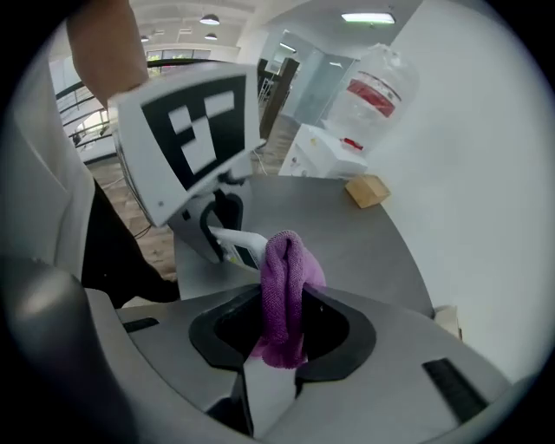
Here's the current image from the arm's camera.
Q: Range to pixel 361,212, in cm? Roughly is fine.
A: From the lens, pixel 361,212 is about 44 centimetres away.
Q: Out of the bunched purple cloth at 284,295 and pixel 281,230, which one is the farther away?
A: In this photo, of the bunched purple cloth at 284,295 and pixel 281,230, the more distant one is pixel 281,230.
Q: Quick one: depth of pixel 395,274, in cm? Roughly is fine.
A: The distance from the camera to pixel 395,274 is 34 centimetres.
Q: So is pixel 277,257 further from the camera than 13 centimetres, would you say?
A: Nope.
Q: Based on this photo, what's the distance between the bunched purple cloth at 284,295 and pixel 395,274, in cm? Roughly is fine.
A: As the crow flies, the bunched purple cloth at 284,295 to pixel 395,274 is 47 centimetres.
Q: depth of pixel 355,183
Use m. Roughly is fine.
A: From the lens, pixel 355,183 is about 0.44 metres away.
